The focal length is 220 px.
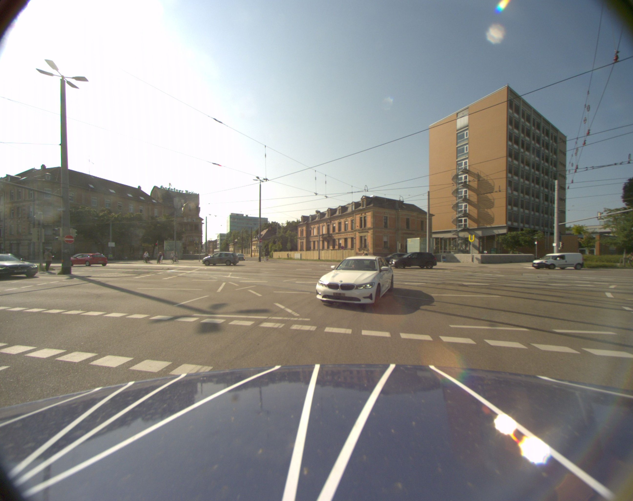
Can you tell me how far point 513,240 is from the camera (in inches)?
1831

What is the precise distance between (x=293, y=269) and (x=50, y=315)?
53.1ft

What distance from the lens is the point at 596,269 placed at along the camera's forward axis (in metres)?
24.5

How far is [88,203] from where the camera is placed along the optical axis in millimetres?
49012

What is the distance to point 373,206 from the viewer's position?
44.7 meters

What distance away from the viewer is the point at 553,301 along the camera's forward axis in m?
8.18

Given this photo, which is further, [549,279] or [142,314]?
[549,279]

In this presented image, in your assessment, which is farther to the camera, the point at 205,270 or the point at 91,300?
the point at 205,270

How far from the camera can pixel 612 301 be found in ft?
26.7

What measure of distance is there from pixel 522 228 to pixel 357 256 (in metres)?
42.8

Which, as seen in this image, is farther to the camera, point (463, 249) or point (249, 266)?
point (463, 249)

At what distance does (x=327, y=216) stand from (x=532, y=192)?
53.1 m

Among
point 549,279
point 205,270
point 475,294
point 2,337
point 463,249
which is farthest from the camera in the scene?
point 463,249

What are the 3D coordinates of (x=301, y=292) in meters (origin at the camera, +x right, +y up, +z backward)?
(-0.69, -1.69, -9.65)

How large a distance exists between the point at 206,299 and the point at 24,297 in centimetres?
764

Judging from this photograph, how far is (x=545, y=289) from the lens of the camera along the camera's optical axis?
35.1 ft

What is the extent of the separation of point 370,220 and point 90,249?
61.6 meters

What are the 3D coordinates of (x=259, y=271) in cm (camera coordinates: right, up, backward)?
(-512, -162, -1973)

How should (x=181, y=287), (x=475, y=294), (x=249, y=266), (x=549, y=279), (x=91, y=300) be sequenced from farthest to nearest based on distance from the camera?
(x=249, y=266) > (x=549, y=279) > (x=181, y=287) > (x=475, y=294) > (x=91, y=300)

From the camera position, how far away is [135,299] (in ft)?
26.7

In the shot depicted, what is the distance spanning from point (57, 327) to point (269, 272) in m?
13.6

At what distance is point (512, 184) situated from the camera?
50.7 meters

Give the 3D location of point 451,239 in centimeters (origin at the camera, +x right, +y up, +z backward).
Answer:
(3561, 349, -5898)
